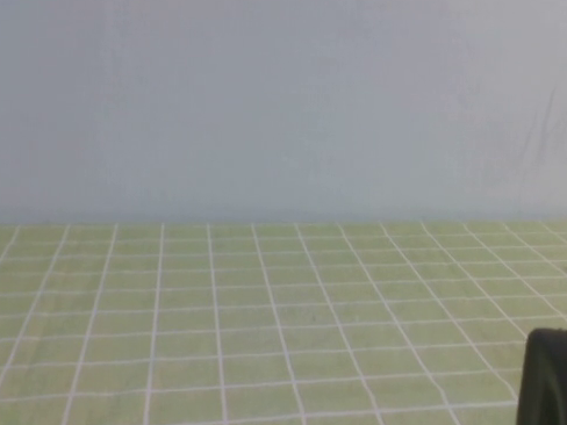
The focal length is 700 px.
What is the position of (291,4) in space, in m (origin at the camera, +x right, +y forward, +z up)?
(0.008, 0.731, 0.214)

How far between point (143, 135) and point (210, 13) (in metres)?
0.148

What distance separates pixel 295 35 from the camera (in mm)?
745

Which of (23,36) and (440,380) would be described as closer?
(440,380)

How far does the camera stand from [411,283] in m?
0.670

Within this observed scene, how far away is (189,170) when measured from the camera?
78.9cm

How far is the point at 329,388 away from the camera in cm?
49.3

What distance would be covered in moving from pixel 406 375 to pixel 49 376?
255 mm

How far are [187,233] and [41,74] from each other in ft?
0.721

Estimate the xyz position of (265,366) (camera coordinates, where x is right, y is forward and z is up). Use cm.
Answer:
(-1.3, 51.9, -11.5)

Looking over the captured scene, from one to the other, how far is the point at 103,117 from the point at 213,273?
0.212 metres

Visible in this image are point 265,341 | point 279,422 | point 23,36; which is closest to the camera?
point 279,422

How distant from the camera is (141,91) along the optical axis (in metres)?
0.749

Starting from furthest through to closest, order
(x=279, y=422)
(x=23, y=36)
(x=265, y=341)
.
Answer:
(x=23, y=36)
(x=265, y=341)
(x=279, y=422)

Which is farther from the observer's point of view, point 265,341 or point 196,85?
point 196,85

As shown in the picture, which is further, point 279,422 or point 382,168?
point 382,168

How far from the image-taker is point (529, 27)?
77.2 centimetres

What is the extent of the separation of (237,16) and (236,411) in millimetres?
426

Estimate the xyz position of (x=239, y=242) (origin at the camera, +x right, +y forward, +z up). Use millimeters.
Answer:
(-47, 764, -32)

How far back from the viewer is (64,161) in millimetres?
770

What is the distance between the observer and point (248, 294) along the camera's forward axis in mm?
639

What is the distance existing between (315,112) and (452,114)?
0.159 meters

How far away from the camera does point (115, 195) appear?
0.791 meters
